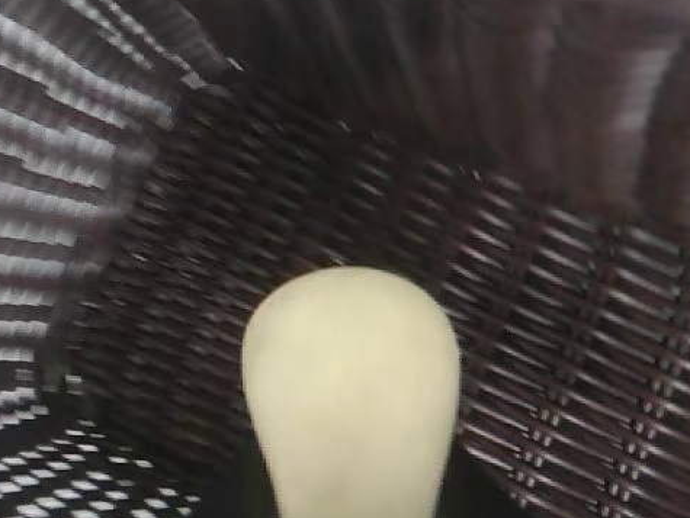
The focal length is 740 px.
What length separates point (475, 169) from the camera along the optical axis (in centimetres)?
21.4

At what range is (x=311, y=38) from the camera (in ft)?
0.61

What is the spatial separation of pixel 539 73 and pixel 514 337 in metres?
0.08

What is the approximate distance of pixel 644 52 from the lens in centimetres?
12.3

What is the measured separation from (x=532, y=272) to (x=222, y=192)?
3.87 inches

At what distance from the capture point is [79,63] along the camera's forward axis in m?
0.22

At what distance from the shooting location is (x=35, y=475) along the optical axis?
218 mm

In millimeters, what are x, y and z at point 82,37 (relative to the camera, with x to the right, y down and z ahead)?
(-76, -64, 217)

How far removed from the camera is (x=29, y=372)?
24.1cm

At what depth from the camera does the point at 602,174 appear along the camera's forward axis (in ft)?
0.59

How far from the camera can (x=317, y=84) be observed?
8.44 inches

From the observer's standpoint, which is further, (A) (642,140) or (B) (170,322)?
(B) (170,322)

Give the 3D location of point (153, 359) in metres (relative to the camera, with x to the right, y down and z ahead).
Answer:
(-0.060, 0.032, 0.234)

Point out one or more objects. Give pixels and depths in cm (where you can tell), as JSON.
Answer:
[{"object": "wicker floor", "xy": [562, 353], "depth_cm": 20.2}, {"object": "pastry", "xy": [352, 427]}]

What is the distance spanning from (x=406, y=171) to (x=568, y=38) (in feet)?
0.31

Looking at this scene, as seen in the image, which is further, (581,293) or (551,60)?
(581,293)

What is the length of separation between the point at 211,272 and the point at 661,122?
139mm
